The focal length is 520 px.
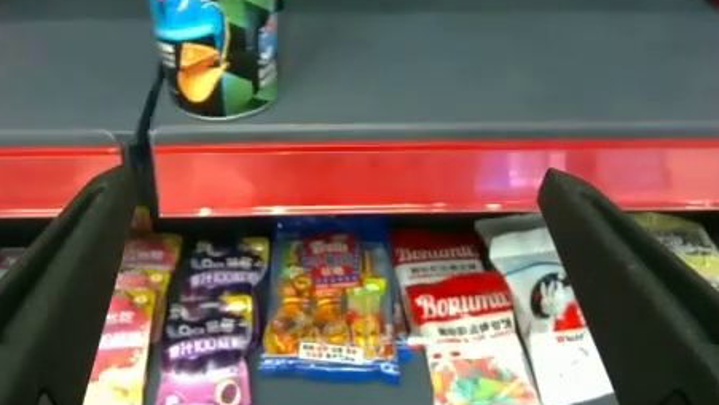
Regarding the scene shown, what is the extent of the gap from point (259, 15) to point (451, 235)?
532 millimetres

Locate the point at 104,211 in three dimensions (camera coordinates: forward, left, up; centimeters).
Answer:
(10.3, 5.3, -0.2)

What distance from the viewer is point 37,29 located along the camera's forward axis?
1.138 ft

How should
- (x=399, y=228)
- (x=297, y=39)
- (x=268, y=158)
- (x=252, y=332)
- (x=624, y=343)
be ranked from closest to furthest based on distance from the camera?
(x=624, y=343), (x=268, y=158), (x=297, y=39), (x=252, y=332), (x=399, y=228)

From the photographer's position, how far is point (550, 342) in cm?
63.4

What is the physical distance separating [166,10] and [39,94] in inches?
4.49

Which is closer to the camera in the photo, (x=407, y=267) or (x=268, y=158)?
(x=268, y=158)

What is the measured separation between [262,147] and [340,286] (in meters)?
0.410

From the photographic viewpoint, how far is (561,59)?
0.350 metres

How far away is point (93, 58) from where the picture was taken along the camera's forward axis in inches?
12.80

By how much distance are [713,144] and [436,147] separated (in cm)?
15.1

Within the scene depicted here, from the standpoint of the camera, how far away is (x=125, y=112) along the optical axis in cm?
28.7

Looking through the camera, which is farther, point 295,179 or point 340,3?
point 340,3

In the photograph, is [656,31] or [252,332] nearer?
[656,31]

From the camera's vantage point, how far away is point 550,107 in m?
0.309

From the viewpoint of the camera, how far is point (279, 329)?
1.998 feet

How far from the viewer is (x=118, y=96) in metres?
0.298

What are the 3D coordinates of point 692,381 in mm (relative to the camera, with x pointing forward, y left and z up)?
(80, -48, -26)

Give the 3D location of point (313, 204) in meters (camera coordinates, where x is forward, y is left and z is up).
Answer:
(0.290, 0.026, -0.002)

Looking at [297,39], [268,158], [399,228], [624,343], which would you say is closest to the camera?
[624,343]

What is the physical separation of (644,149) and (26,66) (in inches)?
14.67

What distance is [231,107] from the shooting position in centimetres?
28.0

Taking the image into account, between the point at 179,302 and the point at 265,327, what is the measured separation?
0.116 metres
